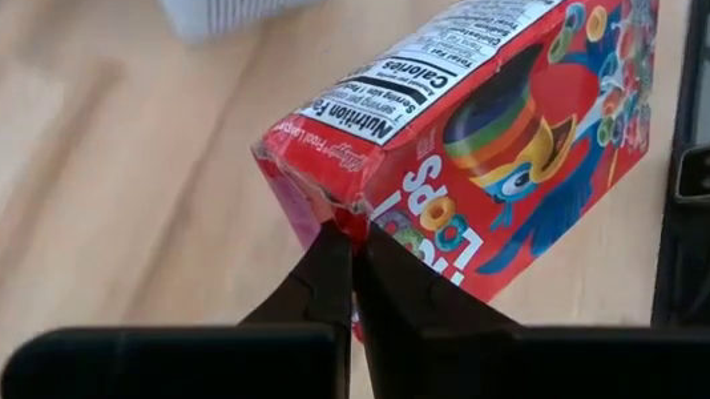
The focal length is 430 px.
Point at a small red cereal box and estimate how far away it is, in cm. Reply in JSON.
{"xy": [464, 145], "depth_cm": 11.4}
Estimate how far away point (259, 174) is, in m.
0.273
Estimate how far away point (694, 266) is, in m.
0.319
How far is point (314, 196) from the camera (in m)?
0.105
